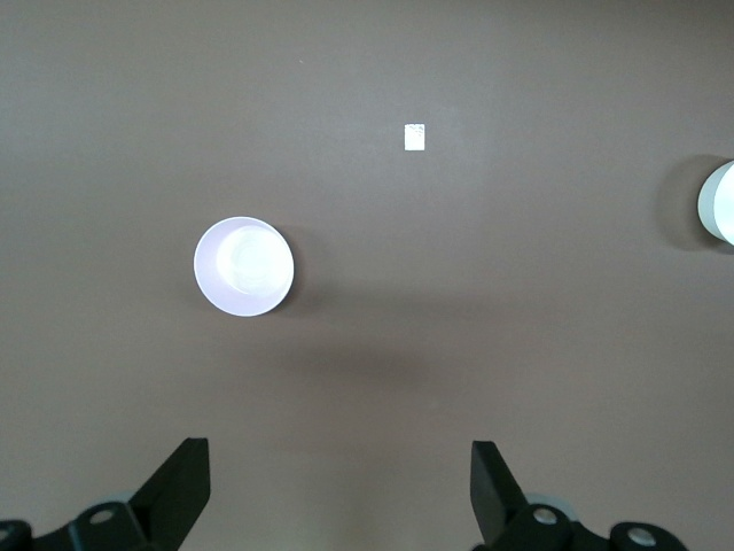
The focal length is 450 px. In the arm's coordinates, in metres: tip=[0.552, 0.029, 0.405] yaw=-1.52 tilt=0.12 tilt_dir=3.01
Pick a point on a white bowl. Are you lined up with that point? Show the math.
White bowl: pixel (243, 258)
Where the gripper would land: (369, 263)
Error right in the image ≈ -0.161 m
Error up in the image ≈ 0.008 m
Image right, in the arm's axes = (cos(yaw), sin(yaw)) = (cos(-1.52), sin(-1.52)) = (0.051, -0.999)
Image up, in the arm's axes = (-sin(yaw), cos(yaw)) = (0.999, 0.051)
Move = error right · image right + error up · image up = -0.161 · (0.051, -0.999) + 0.008 · (0.999, 0.051) = (0.000, 0.161) m
New position = tip + move = (0.552, 0.029) + (0.000, 0.161) = (0.552, 0.190) m
Distance to move = √(0.000² + 0.161²) = 0.161 m
Lined up (within 0.02 m)? 0.161 ≥ 0.02, so no
